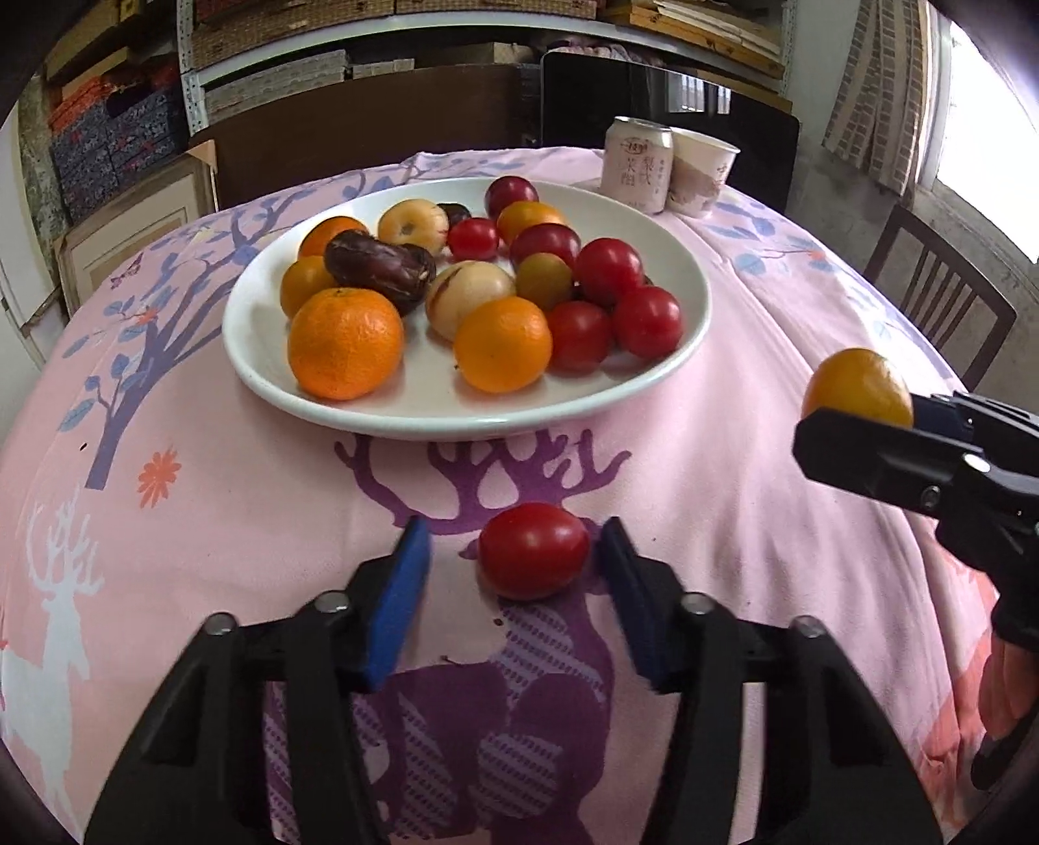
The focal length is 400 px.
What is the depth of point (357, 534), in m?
0.12
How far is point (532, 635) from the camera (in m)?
0.11
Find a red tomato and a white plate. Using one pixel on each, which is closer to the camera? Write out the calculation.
Red tomato: pixel (534, 550), depth: about 10.1 cm
White plate: pixel (428, 381), depth: about 16.0 cm
Depths: 10.1 < 16.0
Closer to the camera: red tomato
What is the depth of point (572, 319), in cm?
15.1
